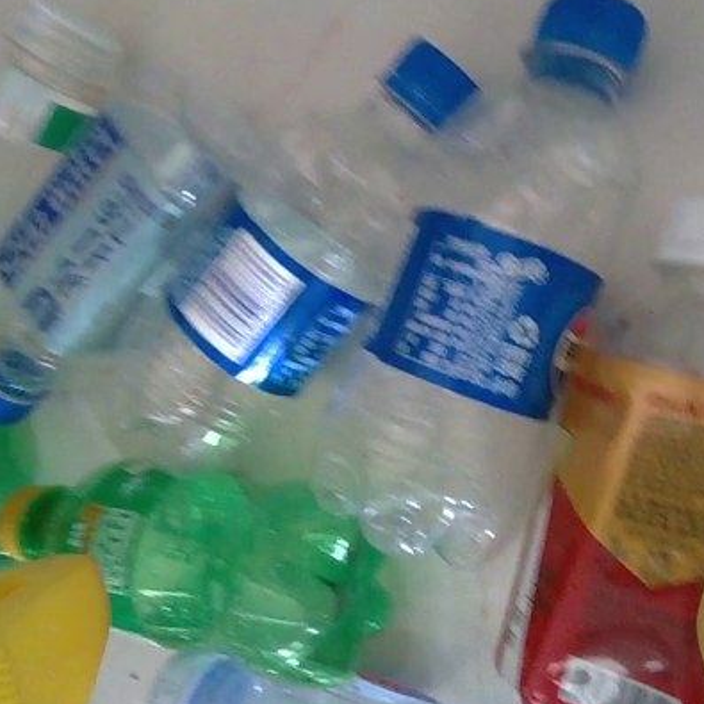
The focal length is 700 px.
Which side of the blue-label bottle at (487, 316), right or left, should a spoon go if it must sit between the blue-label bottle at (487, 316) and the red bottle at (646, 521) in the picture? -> right
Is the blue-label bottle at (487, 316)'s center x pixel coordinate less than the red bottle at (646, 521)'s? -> yes
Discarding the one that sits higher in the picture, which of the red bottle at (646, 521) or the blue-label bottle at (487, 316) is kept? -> the red bottle
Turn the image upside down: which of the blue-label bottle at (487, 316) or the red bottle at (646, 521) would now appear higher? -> the red bottle
